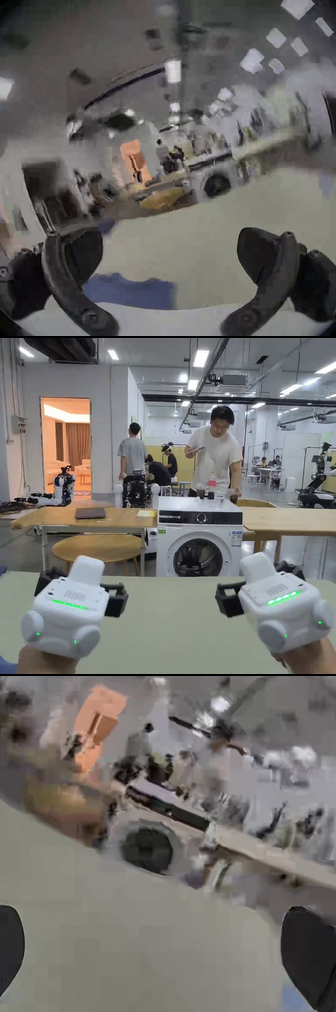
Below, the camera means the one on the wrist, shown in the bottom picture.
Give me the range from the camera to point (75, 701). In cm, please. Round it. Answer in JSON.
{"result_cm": 532}
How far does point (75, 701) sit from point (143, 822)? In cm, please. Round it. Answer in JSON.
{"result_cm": 598}
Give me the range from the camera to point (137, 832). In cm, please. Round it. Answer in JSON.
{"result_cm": 150}
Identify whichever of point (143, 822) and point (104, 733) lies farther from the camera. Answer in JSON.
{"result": "point (104, 733)"}
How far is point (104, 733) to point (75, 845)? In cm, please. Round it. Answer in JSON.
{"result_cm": 574}
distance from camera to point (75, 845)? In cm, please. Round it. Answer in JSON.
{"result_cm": 100}
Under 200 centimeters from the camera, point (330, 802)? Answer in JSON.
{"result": false}
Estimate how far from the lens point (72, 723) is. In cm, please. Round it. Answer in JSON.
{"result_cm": 553}
